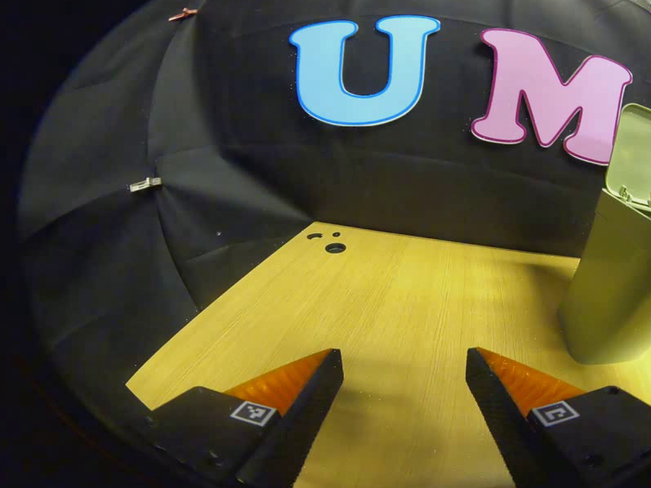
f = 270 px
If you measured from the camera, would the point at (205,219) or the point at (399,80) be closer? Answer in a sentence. Of the point at (205,219) and the point at (399,80), nearest the camera position is the point at (399,80).
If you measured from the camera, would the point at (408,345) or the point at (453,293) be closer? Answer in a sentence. Of the point at (408,345) and the point at (453,293), nearest the camera position is the point at (408,345).
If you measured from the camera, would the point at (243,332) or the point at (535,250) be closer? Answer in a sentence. Of the point at (243,332) and the point at (535,250), nearest the camera position is the point at (243,332).
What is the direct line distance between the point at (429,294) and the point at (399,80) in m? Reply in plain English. Straight-line distance, the point at (429,294) to the point at (399,80): 0.509 m.
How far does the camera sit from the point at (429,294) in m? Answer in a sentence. The range from the camera to the point at (429,294) is 0.483 m.
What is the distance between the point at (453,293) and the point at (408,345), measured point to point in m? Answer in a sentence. The direct distance between the point at (453,293) and the point at (408,345) works out to 0.181 m.
